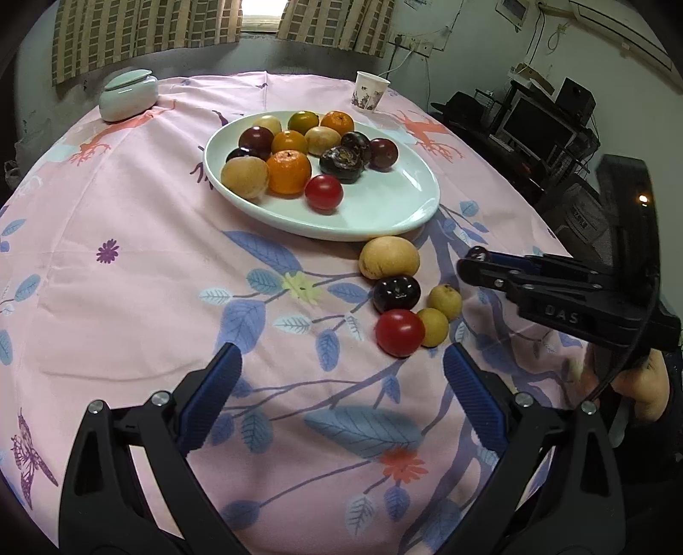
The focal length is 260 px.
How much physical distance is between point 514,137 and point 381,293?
1.623 meters

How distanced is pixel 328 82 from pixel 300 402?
744 millimetres

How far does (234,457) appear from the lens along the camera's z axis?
10.6cm

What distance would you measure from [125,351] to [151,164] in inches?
9.11

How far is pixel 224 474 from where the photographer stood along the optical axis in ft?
0.320

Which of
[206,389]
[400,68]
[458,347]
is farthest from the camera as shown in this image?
[400,68]

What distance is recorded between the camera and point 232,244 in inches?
7.49

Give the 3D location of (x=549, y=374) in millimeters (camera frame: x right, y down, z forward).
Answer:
(198, 99, 176)

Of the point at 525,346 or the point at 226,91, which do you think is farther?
the point at 226,91

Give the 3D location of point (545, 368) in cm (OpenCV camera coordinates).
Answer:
(19.8, 9.4, 18.3)

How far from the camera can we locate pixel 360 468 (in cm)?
11.5

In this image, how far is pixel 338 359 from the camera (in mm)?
156

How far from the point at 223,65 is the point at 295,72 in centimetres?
33.4

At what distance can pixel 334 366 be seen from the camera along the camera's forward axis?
15.3 centimetres

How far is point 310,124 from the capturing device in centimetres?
29.6

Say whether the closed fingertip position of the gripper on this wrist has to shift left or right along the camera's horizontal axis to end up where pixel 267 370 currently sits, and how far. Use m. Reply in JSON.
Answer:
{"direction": "left", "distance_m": 0.043}

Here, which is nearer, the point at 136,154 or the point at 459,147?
the point at 136,154

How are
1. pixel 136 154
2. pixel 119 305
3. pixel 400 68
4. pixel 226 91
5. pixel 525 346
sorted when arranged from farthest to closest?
pixel 400 68
pixel 226 91
pixel 136 154
pixel 525 346
pixel 119 305

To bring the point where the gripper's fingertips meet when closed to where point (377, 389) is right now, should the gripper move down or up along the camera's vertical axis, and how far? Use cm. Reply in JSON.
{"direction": "down", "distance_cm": 3.8}

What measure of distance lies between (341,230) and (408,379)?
0.112 meters

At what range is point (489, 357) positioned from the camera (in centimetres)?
18.4

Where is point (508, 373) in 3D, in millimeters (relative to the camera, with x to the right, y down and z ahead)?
(142, 87, 177)

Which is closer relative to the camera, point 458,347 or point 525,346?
point 458,347

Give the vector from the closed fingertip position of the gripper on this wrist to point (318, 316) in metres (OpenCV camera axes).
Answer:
(-0.015, -0.004, 0.042)

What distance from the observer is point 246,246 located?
0.653ft

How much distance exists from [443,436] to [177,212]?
27.1 centimetres

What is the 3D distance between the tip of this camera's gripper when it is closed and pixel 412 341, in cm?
5.4
